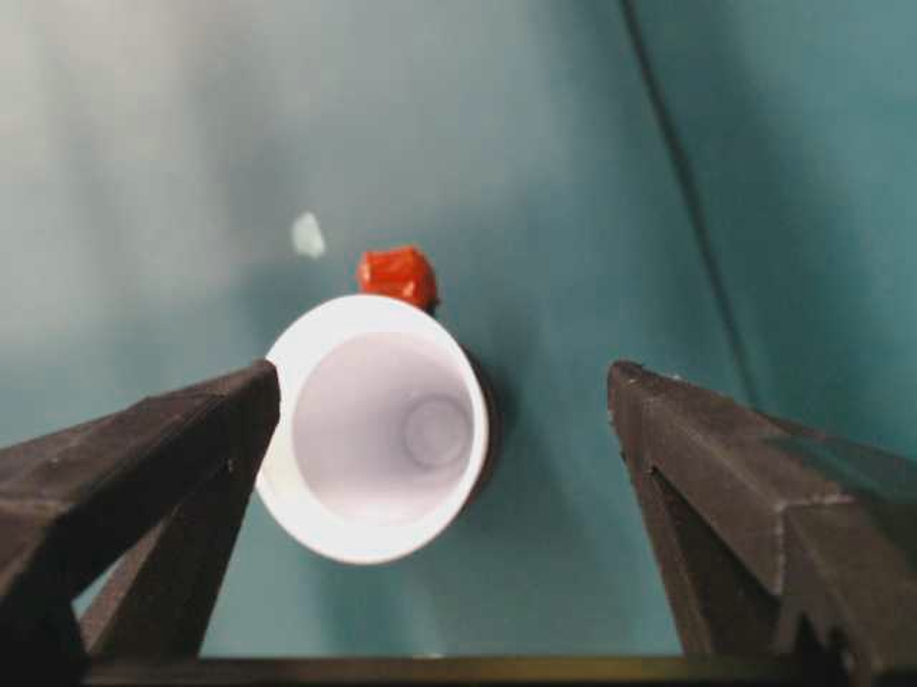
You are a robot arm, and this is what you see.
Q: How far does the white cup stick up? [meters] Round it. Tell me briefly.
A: I'd say 0.09 meters.
